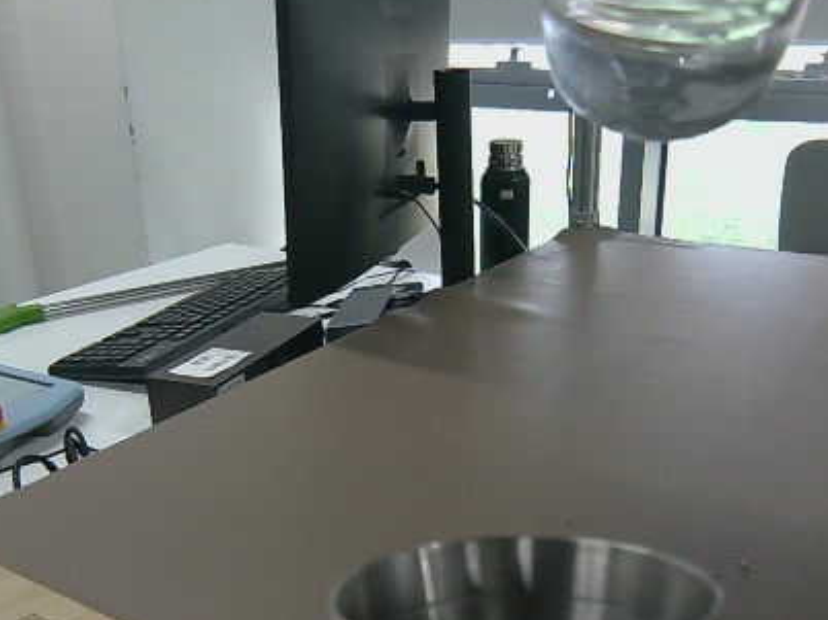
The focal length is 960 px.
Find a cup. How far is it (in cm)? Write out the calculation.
Position in the image: (672, 19)
Endpoints: (544, 30), (796, 30)
Apparent size = 796 - 544 = 252 px
Real size ≈ 4.3 cm
Depth = focal length * real size / apparent size = 960 * 4.3 / 252 = 16.4 cm
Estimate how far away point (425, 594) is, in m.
0.136
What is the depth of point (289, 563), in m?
0.558
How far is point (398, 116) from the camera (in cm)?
109.0
